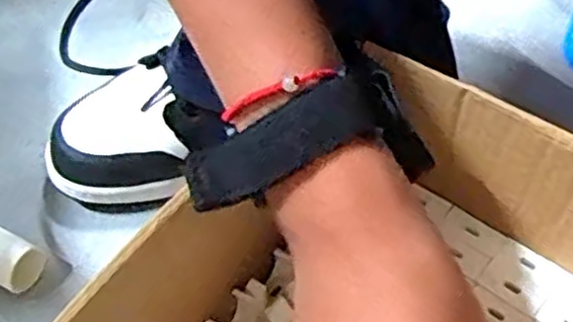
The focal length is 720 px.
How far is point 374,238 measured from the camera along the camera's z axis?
0.255 metres

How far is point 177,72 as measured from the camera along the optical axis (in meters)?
0.426

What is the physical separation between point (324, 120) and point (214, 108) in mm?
169

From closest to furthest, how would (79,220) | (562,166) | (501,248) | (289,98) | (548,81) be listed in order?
(289,98) < (562,166) < (501,248) < (79,220) < (548,81)

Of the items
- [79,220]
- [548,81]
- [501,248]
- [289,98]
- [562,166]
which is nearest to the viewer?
[289,98]

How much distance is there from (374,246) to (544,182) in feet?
0.400

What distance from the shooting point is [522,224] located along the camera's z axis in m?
0.362

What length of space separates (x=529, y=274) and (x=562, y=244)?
22 mm

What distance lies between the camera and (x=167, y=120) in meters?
0.423

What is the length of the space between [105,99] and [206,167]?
0.709ft

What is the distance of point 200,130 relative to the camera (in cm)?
41.9

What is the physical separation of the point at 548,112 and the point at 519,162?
0.633 feet

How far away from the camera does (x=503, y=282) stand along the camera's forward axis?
35.7cm

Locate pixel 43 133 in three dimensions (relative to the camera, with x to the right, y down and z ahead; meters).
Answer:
(-0.168, -0.019, 0.502)

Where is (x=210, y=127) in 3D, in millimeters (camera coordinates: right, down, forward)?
(-43, -19, 414)

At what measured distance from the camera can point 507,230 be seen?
1.212 feet

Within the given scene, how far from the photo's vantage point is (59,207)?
451mm

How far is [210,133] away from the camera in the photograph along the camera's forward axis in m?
0.416

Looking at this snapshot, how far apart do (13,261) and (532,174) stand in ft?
0.934

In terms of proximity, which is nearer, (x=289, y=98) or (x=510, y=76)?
(x=289, y=98)

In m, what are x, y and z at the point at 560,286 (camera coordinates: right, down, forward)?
(0.136, 0.062, 0.355)

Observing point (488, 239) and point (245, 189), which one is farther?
point (488, 239)
